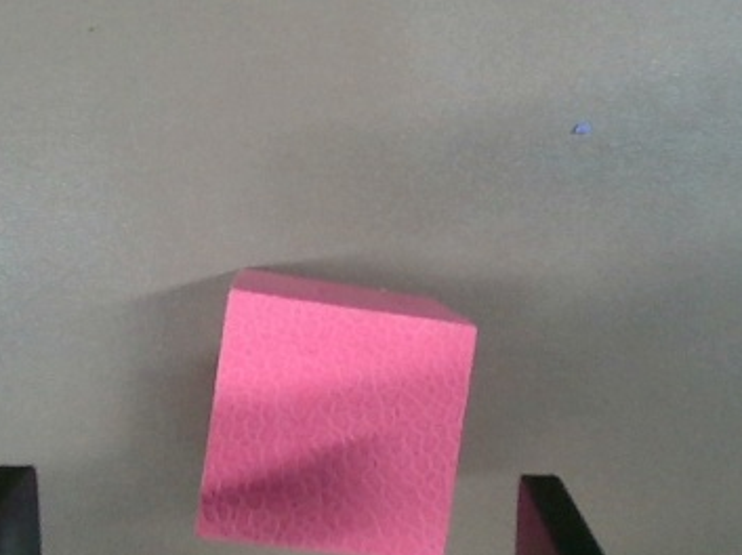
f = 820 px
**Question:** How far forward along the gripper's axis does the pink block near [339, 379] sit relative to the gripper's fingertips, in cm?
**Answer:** about 3.1 cm

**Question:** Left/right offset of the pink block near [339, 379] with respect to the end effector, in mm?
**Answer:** right by 12 mm

